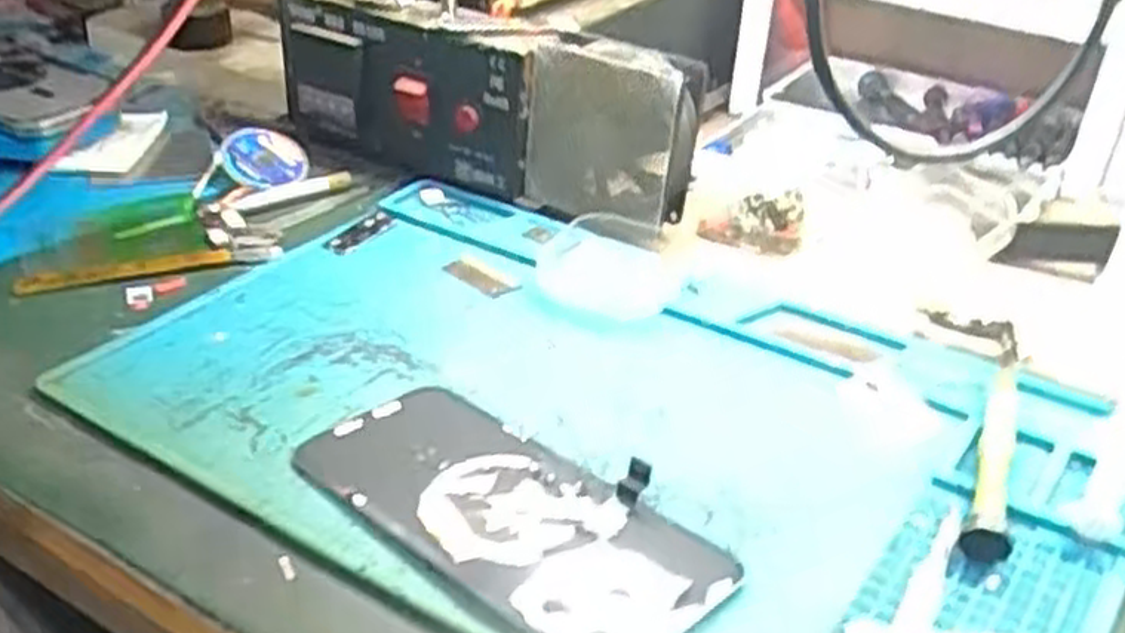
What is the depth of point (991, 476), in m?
0.40
